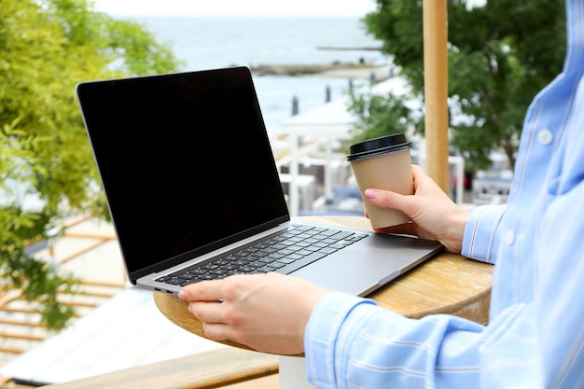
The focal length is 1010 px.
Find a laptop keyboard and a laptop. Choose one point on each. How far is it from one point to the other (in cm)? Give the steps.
Laptop keyboard: at (270, 255), depth: about 114.1 cm
Laptop: at (215, 189), depth: about 120.1 cm
Difference across the image: about 9.9 cm
Depth difference = 120.1 - 114.1 = 6.0 cm
Total distance = sqrt(difference across the image^2 + depth difference^2) = sqrt(9.9^2 + 6.0^2) = 11.6 cm
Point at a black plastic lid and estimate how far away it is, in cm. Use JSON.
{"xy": [378, 146], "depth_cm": 114.2}
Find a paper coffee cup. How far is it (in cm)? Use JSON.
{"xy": [382, 173], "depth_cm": 115.4}
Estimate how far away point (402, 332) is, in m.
0.881
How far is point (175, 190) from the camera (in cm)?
115.0
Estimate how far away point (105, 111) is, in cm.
110.1
